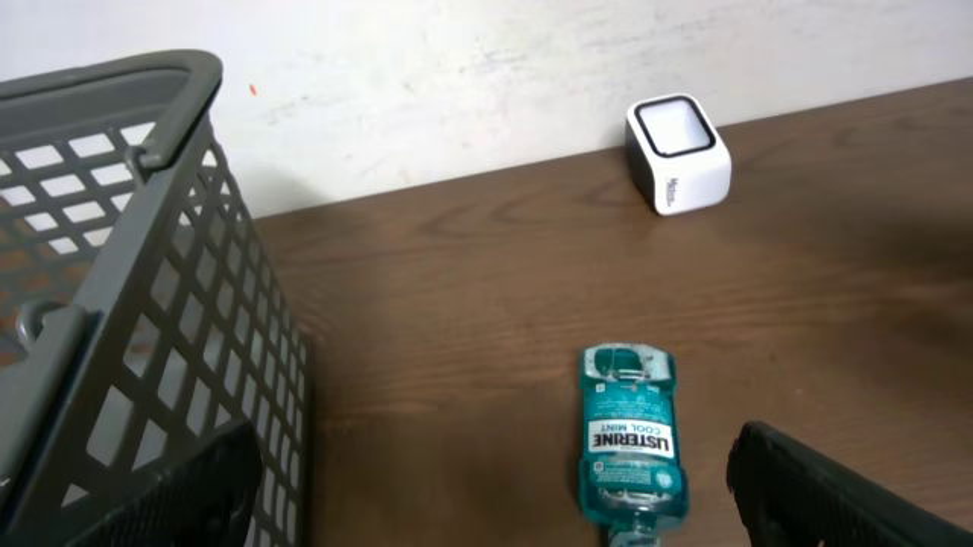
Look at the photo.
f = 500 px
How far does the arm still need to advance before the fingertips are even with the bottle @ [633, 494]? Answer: approximately 5.9 inches
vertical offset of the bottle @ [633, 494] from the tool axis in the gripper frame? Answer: 7.6 inches down
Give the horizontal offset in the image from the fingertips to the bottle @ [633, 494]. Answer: 3.6 inches to the right
